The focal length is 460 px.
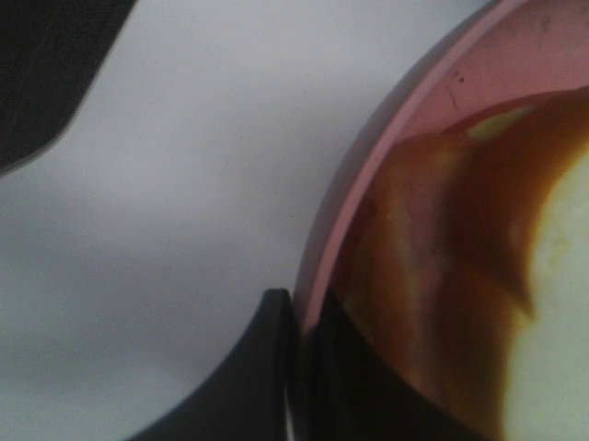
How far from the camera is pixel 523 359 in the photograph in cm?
10.9

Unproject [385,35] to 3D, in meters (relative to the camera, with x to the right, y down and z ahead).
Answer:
(0.050, -0.093, 0.255)

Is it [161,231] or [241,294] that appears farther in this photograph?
[241,294]

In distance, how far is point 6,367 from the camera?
8.60 inches

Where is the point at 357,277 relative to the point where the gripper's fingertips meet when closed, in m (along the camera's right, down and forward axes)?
(0.016, -0.012, 0.001)

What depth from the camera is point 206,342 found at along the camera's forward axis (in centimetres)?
26.2

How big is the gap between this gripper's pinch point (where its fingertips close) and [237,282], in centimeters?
14.4

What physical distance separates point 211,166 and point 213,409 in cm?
17.6

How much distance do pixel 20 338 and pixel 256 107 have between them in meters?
0.157

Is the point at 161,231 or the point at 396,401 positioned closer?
the point at 396,401

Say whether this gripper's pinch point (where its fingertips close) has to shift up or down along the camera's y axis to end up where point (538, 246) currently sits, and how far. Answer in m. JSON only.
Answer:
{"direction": "up", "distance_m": 0.021}

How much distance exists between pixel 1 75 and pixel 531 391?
213 millimetres

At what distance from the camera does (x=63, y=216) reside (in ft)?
0.691

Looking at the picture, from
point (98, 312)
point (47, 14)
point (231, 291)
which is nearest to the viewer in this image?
point (47, 14)

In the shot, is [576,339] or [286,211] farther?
[286,211]

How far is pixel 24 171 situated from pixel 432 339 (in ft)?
0.584

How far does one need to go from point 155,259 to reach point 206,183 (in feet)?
0.154

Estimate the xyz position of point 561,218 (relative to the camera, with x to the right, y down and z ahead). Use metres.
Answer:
(0.060, 0.003, 0.105)

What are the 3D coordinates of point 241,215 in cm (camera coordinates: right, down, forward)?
(-2.9, 0.7, 24.9)

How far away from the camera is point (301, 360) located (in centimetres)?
9.6

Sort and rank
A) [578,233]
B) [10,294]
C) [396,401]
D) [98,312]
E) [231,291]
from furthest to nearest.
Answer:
[231,291] > [98,312] > [10,294] > [578,233] > [396,401]

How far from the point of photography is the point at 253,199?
24.9 centimetres

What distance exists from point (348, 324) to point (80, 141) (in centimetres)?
16.1

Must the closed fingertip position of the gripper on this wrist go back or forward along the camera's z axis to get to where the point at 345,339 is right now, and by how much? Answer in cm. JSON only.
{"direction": "back", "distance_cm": 3.1}

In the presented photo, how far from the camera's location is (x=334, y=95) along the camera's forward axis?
25.1 cm

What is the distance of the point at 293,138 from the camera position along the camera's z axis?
248 mm

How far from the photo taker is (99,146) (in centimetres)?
20.9
